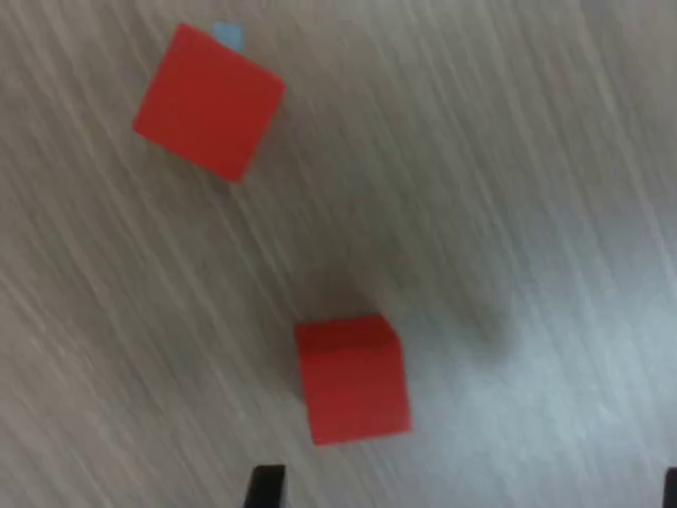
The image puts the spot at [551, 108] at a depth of 7.0 inches.
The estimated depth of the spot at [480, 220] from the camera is 7.1 inches.
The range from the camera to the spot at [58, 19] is 6.2 inches.
